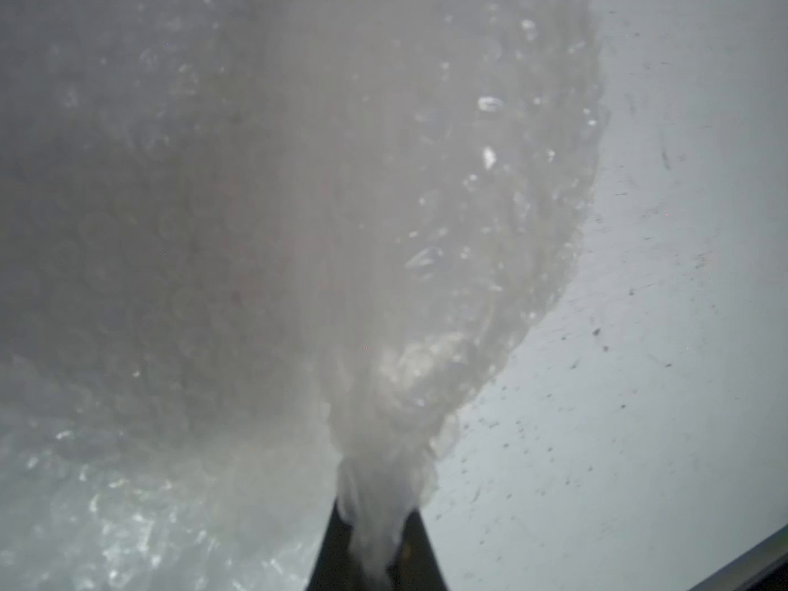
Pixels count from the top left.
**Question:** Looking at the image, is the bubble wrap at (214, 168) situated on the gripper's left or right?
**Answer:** Left

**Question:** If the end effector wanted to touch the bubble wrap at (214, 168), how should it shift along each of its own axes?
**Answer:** Left by 45 mm / up by 62 mm / forward by 46 mm

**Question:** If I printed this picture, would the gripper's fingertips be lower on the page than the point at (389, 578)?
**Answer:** Nope

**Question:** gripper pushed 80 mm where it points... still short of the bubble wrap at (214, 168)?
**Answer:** Nope

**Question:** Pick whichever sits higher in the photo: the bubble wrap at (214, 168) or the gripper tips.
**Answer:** The bubble wrap at (214, 168)

